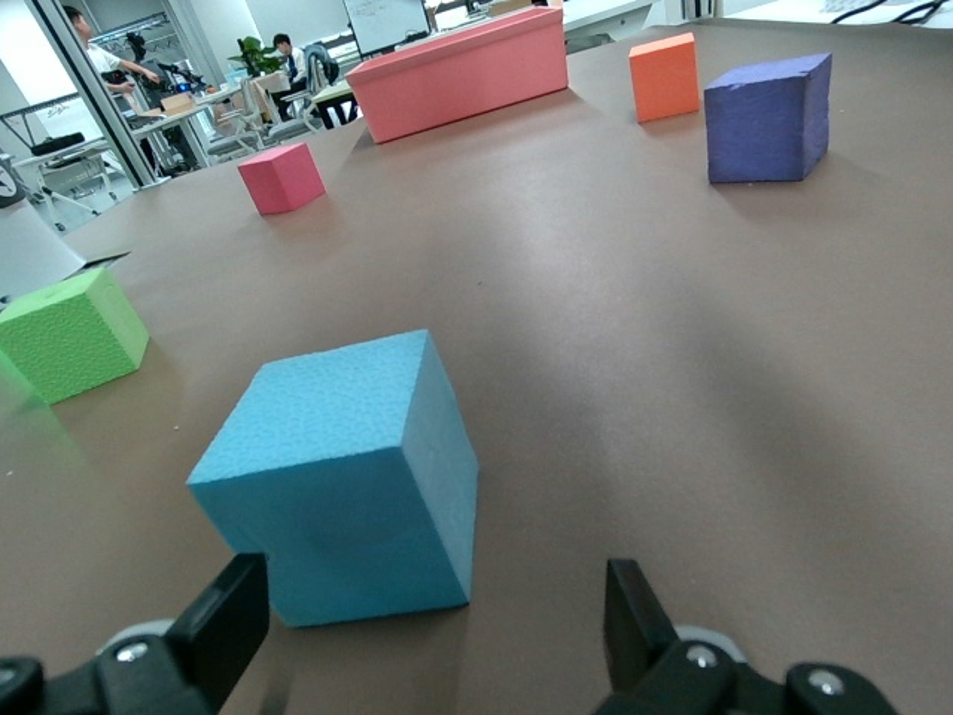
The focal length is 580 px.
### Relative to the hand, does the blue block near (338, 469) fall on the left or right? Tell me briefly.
left

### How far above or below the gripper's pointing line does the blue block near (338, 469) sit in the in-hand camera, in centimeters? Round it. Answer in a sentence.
It's 3 cm up.

